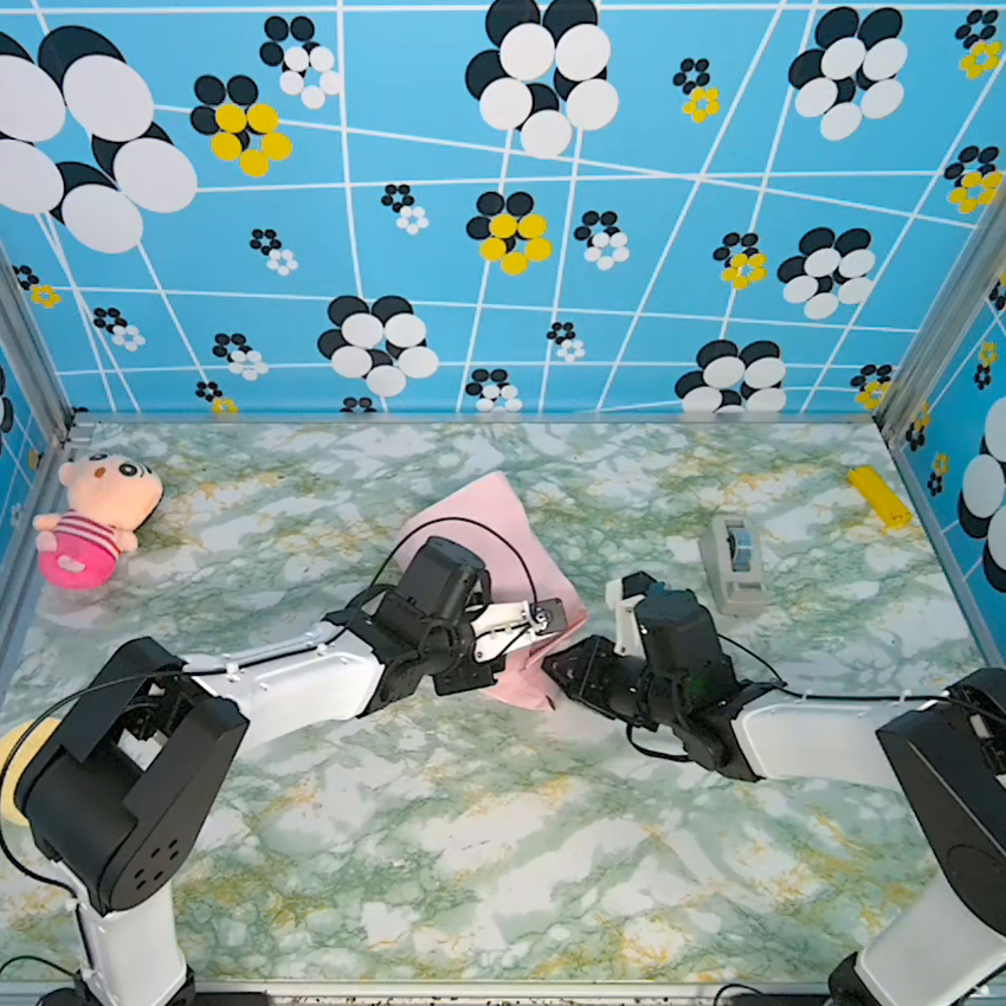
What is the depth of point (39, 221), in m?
1.030
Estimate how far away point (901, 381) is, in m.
1.196
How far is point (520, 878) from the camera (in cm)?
84.4
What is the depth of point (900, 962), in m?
0.614
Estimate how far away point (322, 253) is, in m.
1.076
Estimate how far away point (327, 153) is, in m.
0.976
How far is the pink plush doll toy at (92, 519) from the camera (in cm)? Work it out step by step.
True size: about 17.6 cm
Endpoints: (56, 584), (128, 454)
Apparent size = sqrt((128 - 56)^2 + (584 - 454)^2) = 149 px
Focal length: about 870 px
Distance from the camera = focal length * true size / apparent size = 870 * 17.6 / 149 = 102.8 cm
